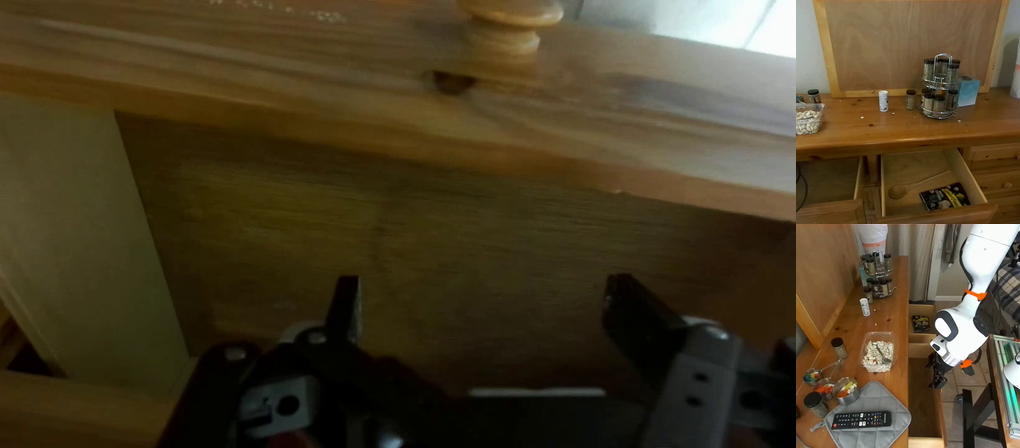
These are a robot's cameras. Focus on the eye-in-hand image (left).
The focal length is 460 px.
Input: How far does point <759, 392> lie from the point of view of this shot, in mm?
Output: 112
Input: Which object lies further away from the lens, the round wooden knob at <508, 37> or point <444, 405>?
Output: round wooden knob at <508, 37>
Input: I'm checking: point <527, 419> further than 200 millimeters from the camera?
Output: No
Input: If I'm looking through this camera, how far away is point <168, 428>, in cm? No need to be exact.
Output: 9
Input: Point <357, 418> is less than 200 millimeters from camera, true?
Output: Yes
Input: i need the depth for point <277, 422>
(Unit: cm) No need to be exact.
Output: 11
